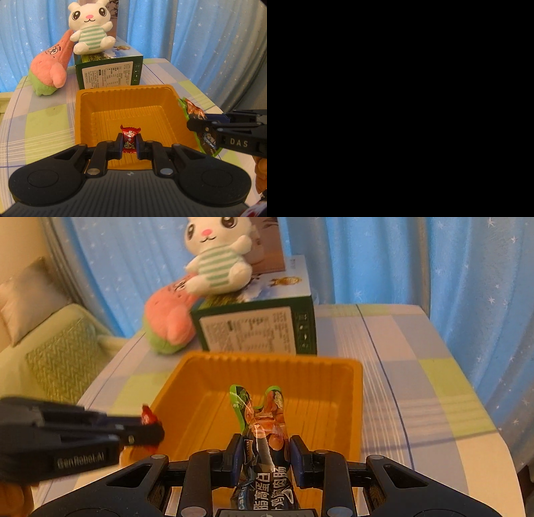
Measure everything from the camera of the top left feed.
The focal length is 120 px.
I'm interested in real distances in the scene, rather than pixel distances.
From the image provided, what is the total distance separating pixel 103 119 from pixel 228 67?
1.055m

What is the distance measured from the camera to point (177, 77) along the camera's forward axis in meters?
0.535

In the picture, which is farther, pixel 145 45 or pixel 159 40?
pixel 145 45

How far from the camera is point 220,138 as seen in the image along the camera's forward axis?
4.26 inches

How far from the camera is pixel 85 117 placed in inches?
11.04

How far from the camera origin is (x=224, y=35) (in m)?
0.590

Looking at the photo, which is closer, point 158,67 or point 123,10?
point 123,10

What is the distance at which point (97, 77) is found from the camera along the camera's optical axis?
343 mm

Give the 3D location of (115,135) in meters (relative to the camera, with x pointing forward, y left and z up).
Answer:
(0.304, 0.037, -0.074)

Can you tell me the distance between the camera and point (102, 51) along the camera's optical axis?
1.146 feet

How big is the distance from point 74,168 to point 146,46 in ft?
2.450

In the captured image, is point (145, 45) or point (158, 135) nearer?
point (158, 135)

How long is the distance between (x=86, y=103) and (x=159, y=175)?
0.283m

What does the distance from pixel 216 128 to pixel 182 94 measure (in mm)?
349

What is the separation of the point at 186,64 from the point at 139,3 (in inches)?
19.75

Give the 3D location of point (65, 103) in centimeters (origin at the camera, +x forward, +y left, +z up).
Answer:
(35.6, 20.5, 0.5)

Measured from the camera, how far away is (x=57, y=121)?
12.15 inches

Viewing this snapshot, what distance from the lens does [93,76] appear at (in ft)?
1.103

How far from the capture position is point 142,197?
0.043m

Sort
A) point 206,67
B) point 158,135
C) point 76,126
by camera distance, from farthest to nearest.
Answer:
point 206,67
point 158,135
point 76,126

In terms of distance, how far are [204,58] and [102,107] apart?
80.4 centimetres

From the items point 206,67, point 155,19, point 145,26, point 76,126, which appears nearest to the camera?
point 76,126

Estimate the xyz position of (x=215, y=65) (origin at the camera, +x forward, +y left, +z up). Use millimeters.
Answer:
(793, -682, 316)
